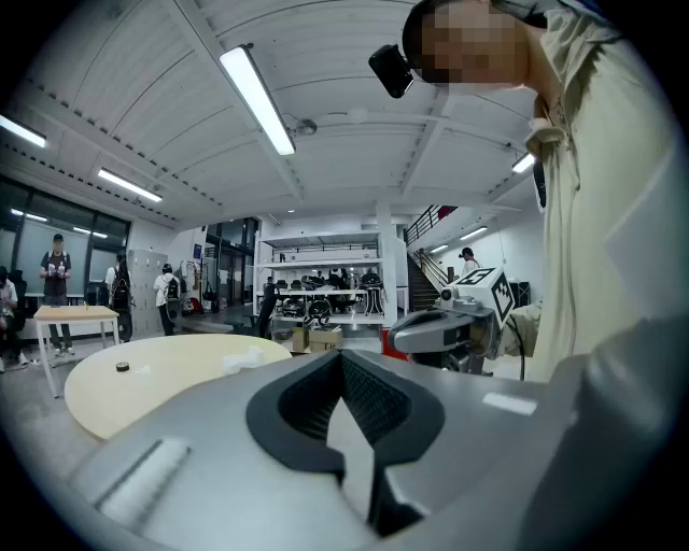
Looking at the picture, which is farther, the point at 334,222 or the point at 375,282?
the point at 334,222

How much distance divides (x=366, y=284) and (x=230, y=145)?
2663 millimetres

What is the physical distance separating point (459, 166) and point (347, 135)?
1981mm

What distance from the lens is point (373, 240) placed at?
111.52 inches

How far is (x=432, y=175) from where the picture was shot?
2.511 meters

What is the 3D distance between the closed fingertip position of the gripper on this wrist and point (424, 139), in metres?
2.553

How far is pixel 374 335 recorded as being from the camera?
2936mm

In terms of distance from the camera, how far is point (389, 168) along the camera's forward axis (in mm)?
2366

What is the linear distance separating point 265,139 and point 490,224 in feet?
19.644

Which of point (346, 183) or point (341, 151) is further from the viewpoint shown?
point (346, 183)

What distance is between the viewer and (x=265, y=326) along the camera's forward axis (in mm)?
1903

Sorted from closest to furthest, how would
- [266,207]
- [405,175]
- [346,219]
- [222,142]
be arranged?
[222,142], [405,175], [266,207], [346,219]

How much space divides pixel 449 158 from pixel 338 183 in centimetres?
195.9

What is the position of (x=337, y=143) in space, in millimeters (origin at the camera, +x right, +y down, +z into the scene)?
(-78, -1760, 1827)

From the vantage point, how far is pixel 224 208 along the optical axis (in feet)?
10.302

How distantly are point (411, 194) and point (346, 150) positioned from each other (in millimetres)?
1670

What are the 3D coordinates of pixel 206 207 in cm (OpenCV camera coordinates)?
(-288.1, -143.4, 267.8)

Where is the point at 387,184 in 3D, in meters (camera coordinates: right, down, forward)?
(0.839, -1.746, 2.839)

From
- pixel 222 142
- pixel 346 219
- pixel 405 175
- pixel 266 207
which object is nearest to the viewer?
pixel 222 142

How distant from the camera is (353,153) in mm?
2028

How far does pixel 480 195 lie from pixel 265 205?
4.774 m

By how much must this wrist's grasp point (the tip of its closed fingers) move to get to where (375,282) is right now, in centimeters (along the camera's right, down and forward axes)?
(43.6, 4.9, 213.1)

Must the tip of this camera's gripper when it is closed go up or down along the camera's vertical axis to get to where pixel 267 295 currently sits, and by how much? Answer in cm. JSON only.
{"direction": "down", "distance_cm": 19.6}

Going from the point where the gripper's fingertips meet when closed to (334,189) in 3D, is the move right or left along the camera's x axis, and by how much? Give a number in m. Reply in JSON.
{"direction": "left", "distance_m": 0.188}

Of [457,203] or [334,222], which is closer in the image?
[457,203]

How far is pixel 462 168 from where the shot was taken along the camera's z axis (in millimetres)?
2169

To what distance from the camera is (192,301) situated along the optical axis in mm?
3601
